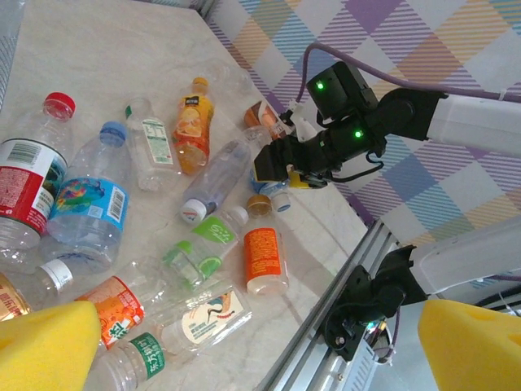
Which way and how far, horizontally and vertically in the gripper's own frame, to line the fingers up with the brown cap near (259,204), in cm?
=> The in-plane displacement from the gripper axis to the brown cap near (259,204) amounts to 0.6 cm to the right and 16.4 cm down.
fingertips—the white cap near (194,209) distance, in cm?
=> Around 34.4 cm, I'd say.
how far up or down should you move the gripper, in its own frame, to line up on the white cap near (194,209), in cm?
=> For the arm to point straight at the white cap near (194,209), its up/down shift in the gripper's own frame is 13.0 cm down.
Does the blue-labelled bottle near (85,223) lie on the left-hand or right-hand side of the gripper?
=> Left, no doubt.
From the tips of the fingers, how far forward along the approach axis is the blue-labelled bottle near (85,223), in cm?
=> It's 19.8 cm.
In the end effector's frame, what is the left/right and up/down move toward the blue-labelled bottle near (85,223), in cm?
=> Shift 16.5 cm to the left and 8.6 cm down.
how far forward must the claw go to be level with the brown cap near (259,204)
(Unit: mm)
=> Roughly 388 mm ahead of the tips.
